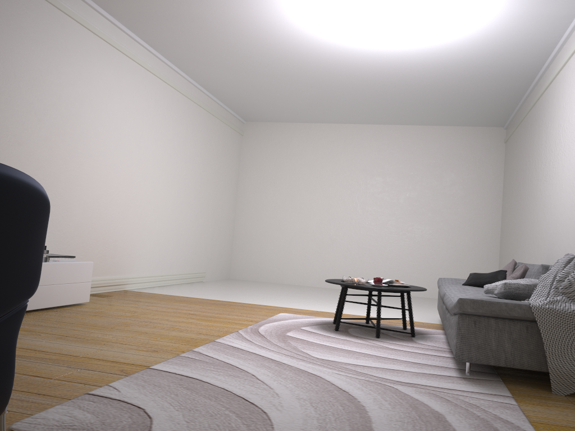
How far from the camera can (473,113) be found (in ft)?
27.4

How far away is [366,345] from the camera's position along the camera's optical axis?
3.83m

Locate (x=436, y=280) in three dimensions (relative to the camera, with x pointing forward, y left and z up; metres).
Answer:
(9.13, -2.36, -1.18)

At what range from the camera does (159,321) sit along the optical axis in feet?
13.9

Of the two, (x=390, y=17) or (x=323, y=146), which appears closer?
(x=390, y=17)

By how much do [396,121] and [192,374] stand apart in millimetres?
7464

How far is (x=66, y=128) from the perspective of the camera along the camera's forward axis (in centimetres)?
519

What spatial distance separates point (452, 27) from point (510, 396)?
402 centimetres

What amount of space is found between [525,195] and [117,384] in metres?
6.21

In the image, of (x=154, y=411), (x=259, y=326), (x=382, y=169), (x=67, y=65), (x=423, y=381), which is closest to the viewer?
(x=154, y=411)

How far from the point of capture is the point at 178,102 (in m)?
7.49

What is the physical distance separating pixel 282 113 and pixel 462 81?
3556 mm

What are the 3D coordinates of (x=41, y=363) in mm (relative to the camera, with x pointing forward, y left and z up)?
(2672, 1426, -792)

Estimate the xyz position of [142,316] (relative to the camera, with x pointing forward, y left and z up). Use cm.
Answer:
(444, 147, -90)

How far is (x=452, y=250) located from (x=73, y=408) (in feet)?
26.1

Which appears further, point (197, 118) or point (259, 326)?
point (197, 118)

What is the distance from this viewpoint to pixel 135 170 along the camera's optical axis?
6486mm

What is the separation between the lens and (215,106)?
881 cm

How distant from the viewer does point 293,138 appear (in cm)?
994

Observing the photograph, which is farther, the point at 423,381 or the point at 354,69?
the point at 354,69

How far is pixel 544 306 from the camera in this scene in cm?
297

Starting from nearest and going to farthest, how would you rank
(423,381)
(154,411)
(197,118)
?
(154,411)
(423,381)
(197,118)

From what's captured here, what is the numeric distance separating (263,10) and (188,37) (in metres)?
1.33
